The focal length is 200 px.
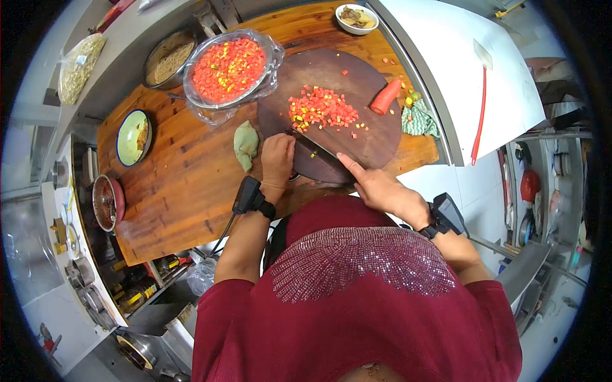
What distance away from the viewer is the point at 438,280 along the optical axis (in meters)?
0.152

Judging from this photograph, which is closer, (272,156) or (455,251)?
(455,251)

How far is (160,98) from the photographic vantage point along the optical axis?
1.501 ft

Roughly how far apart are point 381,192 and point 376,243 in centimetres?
12.6

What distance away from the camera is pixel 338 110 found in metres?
0.397

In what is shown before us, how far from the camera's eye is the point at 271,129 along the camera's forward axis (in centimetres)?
42.6

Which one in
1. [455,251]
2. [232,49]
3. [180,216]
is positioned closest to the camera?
[455,251]

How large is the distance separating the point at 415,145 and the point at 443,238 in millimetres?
310

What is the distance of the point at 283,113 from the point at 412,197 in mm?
323

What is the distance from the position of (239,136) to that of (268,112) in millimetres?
89

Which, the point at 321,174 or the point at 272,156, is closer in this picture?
the point at 272,156

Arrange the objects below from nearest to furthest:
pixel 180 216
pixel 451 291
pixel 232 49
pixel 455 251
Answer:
pixel 451 291
pixel 455 251
pixel 232 49
pixel 180 216

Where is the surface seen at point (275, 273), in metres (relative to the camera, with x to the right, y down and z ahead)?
(-0.026, 0.083, 0.196)

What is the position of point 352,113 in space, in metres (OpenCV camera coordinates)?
(0.119, -0.185, 0.401)

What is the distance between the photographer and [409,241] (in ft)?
0.643

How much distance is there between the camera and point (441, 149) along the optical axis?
0.459 meters

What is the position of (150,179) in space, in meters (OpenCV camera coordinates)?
(-0.472, -0.052, 0.485)

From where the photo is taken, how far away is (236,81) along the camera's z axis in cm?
38.1

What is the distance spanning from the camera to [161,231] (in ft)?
1.646

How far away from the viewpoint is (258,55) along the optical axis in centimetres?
37.7

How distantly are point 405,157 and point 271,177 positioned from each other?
1.165ft

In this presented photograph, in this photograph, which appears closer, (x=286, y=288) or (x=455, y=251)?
(x=286, y=288)

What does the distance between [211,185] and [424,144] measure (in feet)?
1.959
